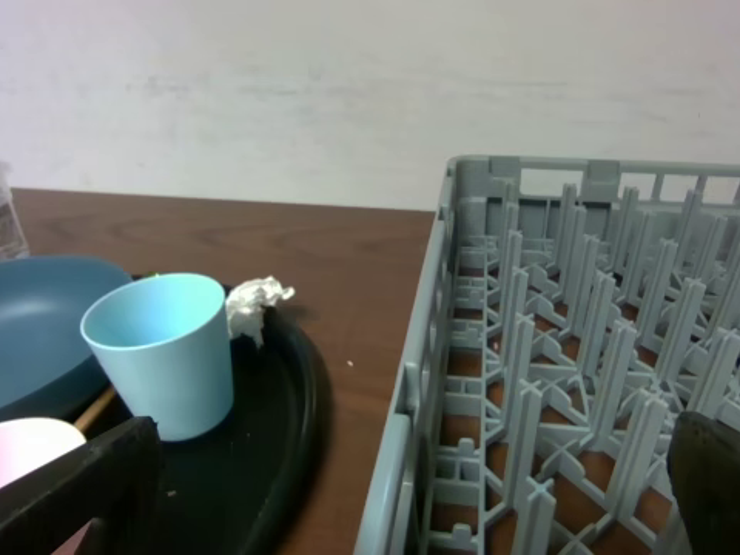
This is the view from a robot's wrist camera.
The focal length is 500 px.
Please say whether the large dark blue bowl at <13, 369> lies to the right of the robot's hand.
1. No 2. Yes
1
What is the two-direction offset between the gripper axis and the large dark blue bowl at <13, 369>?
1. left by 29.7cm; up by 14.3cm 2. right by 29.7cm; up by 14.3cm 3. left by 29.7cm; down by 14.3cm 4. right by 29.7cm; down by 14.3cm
3
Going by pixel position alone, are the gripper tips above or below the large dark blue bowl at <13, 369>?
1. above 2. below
2
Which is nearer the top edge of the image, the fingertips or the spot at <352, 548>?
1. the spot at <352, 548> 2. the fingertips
2
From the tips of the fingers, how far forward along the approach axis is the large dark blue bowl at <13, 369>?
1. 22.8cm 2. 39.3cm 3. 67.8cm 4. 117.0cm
1
